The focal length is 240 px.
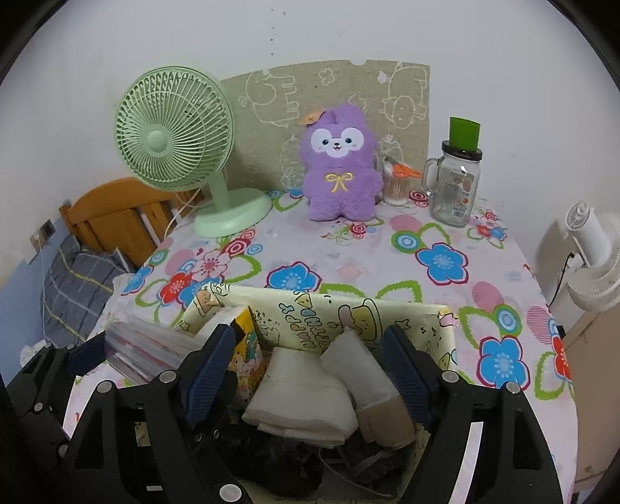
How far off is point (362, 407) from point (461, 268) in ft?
0.82

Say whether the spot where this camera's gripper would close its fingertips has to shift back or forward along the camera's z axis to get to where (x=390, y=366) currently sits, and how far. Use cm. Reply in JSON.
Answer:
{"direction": "back", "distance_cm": 2.8}

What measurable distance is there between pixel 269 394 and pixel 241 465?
57 millimetres

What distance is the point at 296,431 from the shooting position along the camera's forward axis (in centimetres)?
12.0

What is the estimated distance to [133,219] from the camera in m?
0.65

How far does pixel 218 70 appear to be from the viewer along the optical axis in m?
0.35

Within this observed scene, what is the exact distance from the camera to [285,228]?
41.3 centimetres

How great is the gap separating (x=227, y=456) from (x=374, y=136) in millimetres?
479

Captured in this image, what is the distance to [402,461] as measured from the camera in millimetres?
114

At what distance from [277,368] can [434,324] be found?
124 mm

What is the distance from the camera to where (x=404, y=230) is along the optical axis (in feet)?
1.20

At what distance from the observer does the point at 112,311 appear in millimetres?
309

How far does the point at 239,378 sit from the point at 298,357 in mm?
56

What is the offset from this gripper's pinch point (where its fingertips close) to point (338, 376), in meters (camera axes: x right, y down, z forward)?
(0.020, 0.043, 0.029)

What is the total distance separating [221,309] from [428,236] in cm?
32.3

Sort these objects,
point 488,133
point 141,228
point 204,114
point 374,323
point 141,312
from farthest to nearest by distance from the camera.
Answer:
1. point 141,228
2. point 488,133
3. point 141,312
4. point 204,114
5. point 374,323

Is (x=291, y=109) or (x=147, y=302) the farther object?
(x=291, y=109)

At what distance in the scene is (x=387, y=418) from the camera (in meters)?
0.13

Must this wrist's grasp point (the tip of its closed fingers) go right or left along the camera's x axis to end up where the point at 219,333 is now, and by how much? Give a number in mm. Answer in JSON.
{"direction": "left", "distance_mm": 43}

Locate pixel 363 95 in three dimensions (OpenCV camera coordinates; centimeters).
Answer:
(10.6, -32.5, 36.2)

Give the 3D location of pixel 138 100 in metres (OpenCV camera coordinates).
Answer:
(-0.243, -0.236, 0.213)

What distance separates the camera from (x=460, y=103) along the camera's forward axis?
31.7 centimetres

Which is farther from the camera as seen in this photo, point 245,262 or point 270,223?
point 270,223

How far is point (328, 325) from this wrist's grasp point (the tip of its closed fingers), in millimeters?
51

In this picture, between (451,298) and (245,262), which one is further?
(245,262)

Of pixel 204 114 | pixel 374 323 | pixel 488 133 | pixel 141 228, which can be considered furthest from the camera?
pixel 141 228

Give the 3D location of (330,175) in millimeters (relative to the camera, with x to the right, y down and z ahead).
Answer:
(36, -146, 368)
